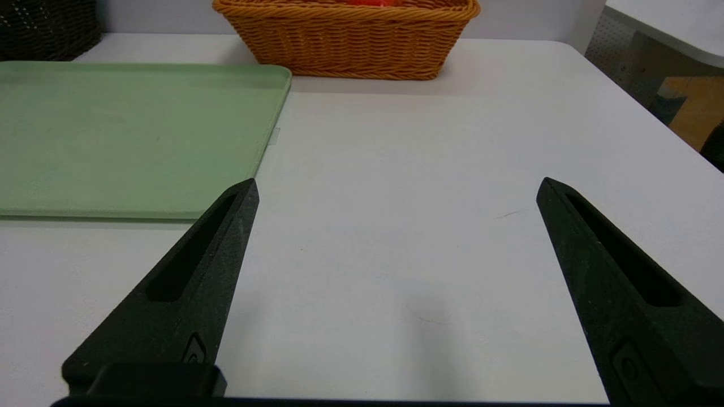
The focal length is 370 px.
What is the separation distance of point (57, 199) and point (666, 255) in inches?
17.50

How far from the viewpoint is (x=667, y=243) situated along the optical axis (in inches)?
10.11

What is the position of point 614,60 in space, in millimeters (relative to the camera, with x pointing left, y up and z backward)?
(-584, 341, -851)

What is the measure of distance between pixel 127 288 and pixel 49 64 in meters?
0.402

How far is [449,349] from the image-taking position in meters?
0.197

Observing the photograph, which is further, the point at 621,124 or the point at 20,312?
the point at 621,124

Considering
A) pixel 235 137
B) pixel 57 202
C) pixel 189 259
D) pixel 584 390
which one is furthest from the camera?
pixel 235 137

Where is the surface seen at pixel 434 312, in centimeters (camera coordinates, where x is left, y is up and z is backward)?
(-4.1, -6.2, -21.4)

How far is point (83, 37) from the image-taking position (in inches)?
20.06

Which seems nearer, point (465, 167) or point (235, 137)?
point (465, 167)

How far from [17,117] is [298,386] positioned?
411 millimetres

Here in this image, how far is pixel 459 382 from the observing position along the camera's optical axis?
0.184 meters

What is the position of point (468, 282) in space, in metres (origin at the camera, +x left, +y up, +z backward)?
(-0.065, -0.048, -0.230)

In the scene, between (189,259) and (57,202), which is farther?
(57,202)

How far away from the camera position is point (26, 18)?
16.80 inches

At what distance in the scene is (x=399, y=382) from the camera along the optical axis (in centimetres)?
18.4

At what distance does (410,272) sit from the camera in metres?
0.236

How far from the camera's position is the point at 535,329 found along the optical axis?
207mm

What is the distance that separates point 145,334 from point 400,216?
0.220 m

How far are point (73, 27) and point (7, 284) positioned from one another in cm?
42.2

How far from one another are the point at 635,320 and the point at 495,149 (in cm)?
29.2

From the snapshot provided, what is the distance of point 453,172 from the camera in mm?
316

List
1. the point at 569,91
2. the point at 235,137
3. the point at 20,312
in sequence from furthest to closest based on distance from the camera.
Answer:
the point at 569,91 → the point at 235,137 → the point at 20,312
